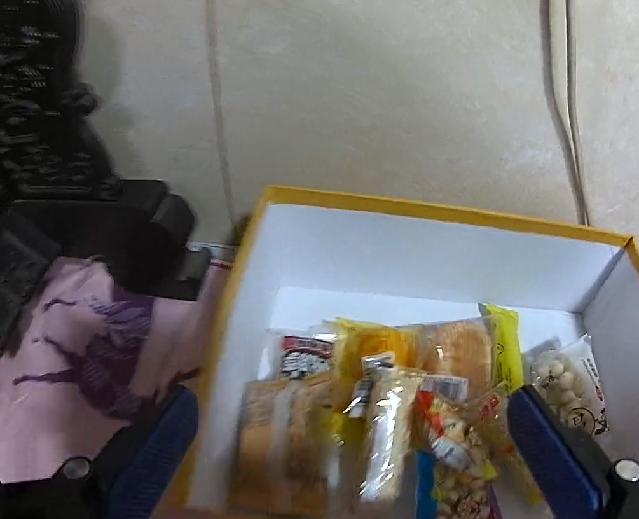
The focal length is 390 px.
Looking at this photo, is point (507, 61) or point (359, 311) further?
point (359, 311)

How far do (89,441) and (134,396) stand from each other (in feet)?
0.191

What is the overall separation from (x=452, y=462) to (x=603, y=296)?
23.2cm

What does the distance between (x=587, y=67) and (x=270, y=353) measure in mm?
350

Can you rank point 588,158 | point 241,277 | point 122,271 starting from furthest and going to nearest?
1. point 122,271
2. point 588,158
3. point 241,277

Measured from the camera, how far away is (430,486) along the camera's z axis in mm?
227

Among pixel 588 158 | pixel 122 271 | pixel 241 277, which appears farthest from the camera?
pixel 122 271

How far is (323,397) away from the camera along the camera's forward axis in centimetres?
24.3

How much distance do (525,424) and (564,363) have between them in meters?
0.236

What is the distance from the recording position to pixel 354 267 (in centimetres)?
34.3

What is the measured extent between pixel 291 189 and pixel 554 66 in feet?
0.754

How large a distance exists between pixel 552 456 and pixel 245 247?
21.5cm

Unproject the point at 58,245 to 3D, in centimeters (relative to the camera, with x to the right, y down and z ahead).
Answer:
(-26.2, -1.7, 32.9)

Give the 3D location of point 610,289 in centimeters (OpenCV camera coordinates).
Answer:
(27.4, 2.6, 29.7)

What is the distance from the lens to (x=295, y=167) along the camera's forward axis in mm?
347

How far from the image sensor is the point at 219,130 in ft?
1.080

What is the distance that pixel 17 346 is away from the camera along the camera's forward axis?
0.314 meters

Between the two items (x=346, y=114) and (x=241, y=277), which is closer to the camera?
(x=241, y=277)

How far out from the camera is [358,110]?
0.300 meters

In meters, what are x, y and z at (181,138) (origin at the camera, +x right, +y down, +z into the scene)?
(-0.129, -0.113, 0.337)

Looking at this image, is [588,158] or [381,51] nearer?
[381,51]

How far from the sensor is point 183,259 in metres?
0.348

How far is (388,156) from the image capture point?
32.7cm
